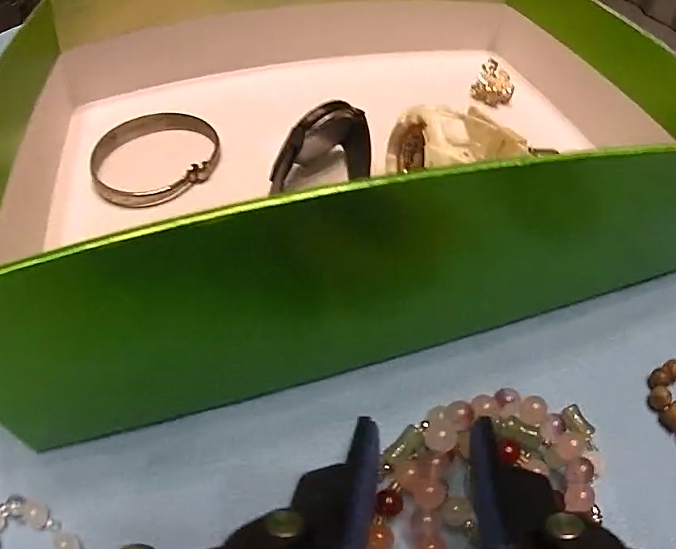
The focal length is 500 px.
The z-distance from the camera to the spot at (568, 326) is 6.4 in.
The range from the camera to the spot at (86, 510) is 4.7 in.
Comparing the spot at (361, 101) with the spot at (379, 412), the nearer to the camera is the spot at (379, 412).
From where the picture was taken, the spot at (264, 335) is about 4.7 in away.
